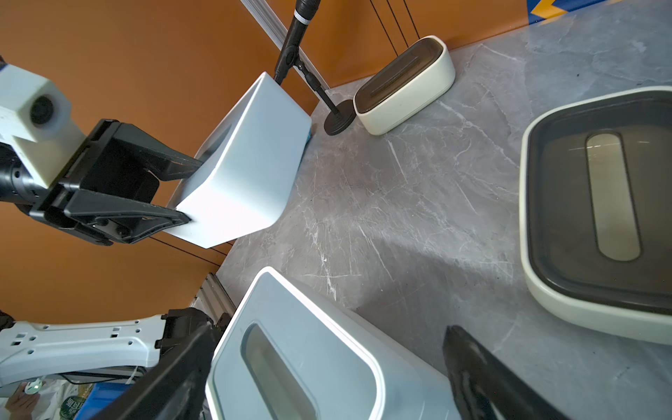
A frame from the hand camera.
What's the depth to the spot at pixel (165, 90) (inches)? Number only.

24.6

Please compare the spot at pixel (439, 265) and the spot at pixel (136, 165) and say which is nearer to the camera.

spot at pixel (136, 165)

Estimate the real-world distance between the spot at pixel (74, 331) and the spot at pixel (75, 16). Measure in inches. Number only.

23.8

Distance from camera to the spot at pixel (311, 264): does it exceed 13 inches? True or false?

true

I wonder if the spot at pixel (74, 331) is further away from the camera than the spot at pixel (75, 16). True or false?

false

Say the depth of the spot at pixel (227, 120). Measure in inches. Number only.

10.4

